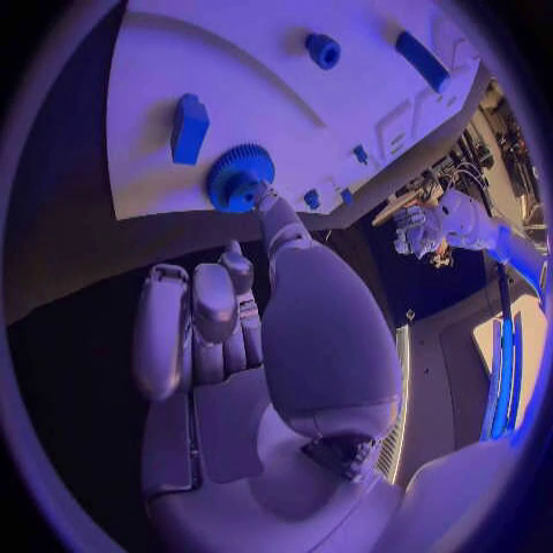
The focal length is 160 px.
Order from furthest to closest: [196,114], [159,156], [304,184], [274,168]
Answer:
[304,184] > [274,168] > [159,156] > [196,114]

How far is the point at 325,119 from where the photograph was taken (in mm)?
103

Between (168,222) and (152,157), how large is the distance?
69 millimetres

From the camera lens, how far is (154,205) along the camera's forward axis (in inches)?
3.92

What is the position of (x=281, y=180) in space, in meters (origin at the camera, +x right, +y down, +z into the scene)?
(0.011, -0.087, 0.162)

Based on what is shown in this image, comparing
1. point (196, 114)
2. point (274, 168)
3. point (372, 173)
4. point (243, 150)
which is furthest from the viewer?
point (372, 173)

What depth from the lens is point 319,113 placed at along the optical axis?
0.096 meters

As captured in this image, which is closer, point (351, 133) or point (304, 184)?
point (351, 133)

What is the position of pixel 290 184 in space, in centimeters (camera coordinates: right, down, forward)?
(2.4, -9.0, 17.8)

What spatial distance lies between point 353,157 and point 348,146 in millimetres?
31

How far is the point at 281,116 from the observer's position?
3.58 inches

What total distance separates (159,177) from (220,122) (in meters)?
0.052

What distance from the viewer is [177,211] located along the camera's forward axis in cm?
12.2

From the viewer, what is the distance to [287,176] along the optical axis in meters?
0.160

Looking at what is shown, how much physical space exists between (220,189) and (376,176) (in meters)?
0.340

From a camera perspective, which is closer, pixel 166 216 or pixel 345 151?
pixel 166 216

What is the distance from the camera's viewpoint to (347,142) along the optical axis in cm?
14.2

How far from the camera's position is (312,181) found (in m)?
0.193

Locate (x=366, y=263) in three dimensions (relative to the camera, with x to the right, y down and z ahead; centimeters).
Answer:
(134.1, -14.6, 194.1)

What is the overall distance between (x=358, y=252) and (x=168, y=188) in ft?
6.899

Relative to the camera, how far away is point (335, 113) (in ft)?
0.325

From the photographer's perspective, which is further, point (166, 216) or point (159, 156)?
point (166, 216)

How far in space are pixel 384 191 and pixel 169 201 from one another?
58.9 cm
